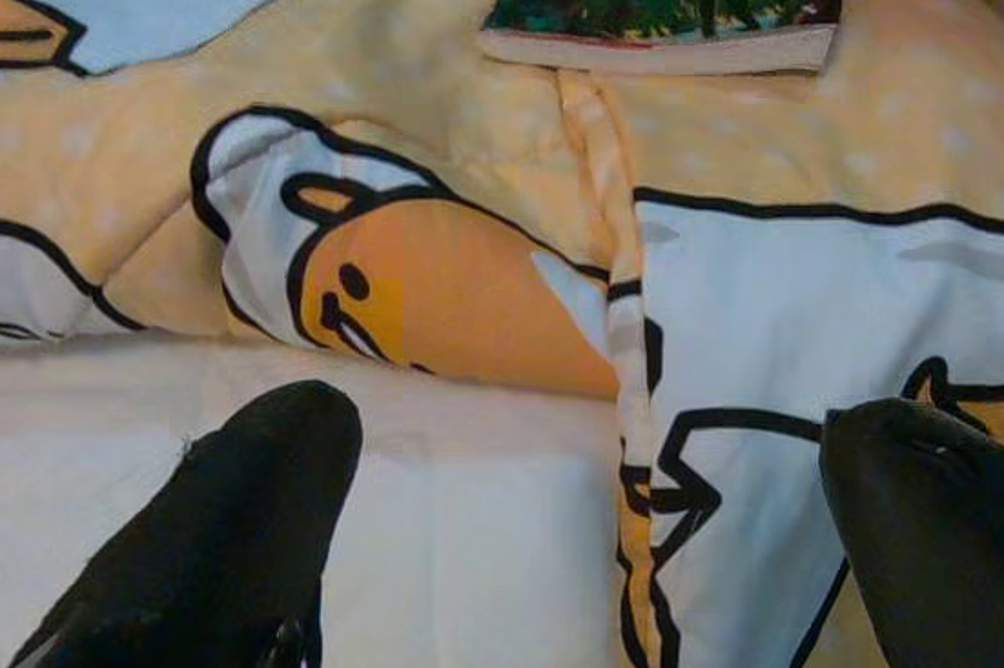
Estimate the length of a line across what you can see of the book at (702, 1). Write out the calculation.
Actual size ≈ 13.8 cm
Edges: (496, 1), (840, 1)
Size in the image = 840 − 496 = 344 px
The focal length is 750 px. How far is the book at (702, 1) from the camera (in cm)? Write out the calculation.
Depth = focal length × actual size / size in the image = 750 × 13.8 / 344 = 30.1 cm
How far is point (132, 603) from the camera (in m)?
0.058
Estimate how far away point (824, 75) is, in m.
0.269
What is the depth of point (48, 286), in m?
0.262
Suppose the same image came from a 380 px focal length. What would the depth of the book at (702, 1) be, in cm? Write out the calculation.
Depth = focal length × actual size / size in the image = 380 × 13.8 / 344 = 15.2 cm
